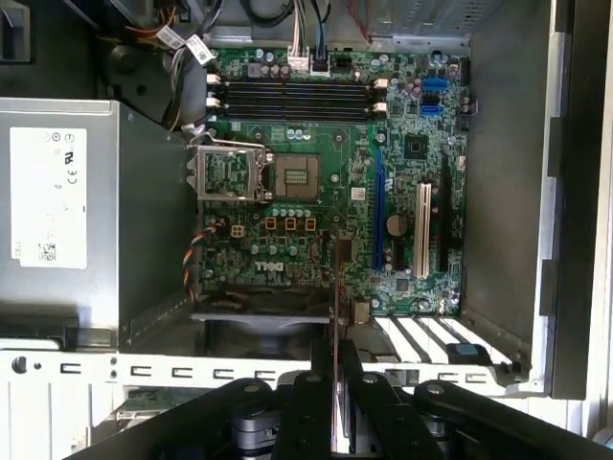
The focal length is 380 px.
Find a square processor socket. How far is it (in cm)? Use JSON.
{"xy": [297, 172], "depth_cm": 34.9}
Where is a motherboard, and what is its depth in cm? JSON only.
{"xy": [360, 211], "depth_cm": 35.2}
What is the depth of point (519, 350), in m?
0.26
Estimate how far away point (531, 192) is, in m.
0.25
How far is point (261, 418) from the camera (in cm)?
10.2
